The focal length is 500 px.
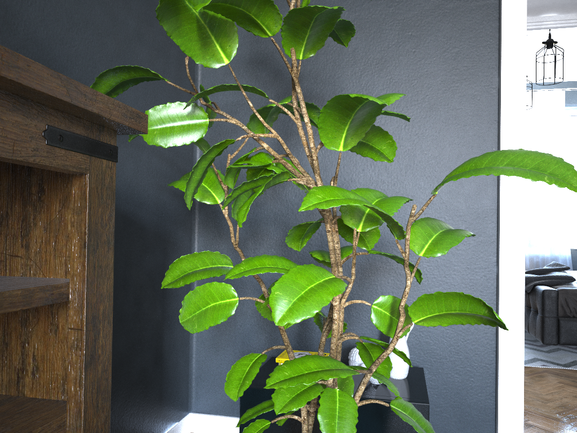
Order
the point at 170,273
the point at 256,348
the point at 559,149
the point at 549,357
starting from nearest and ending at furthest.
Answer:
the point at 170,273, the point at 256,348, the point at 549,357, the point at 559,149

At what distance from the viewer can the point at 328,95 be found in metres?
2.26

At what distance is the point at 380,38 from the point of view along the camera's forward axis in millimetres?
2218

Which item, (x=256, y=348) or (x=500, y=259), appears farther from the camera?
(x=256, y=348)

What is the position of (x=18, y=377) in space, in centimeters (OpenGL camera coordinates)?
(-52, -30, -97)

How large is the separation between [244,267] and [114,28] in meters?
1.04

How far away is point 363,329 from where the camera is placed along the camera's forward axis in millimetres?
2208

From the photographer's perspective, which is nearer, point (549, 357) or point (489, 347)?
point (489, 347)

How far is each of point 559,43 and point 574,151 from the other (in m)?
1.81

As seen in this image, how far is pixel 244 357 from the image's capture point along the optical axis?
1.31 metres

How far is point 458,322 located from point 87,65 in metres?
1.32

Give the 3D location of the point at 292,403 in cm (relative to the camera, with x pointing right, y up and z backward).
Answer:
(1, -37, -103)

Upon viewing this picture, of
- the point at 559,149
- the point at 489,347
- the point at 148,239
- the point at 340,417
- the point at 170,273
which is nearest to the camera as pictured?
the point at 340,417

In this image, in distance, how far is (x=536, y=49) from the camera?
549 cm

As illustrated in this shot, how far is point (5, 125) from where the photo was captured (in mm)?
696

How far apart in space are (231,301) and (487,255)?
1.30 meters

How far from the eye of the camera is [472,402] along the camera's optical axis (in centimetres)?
210

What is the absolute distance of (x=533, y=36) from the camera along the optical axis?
5153 millimetres

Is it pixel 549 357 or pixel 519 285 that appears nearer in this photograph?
pixel 519 285

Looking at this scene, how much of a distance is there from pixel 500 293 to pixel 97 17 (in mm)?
1820

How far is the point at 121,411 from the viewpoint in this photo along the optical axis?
5.85 feet

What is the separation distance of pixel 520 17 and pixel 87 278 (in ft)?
6.57

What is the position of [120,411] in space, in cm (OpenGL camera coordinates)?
(-60, -66, -178)
